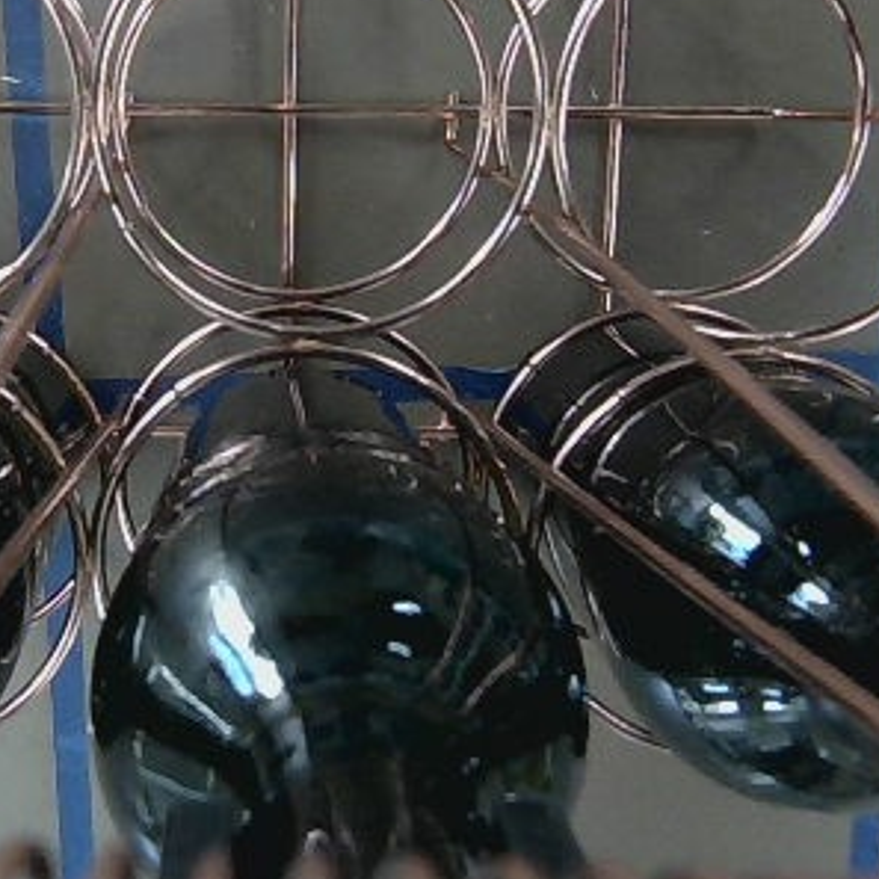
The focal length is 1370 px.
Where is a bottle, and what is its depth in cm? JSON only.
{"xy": [362, 735], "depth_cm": 15.7}
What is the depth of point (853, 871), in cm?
41.5
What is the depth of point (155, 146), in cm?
36.9
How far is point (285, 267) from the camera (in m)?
0.374
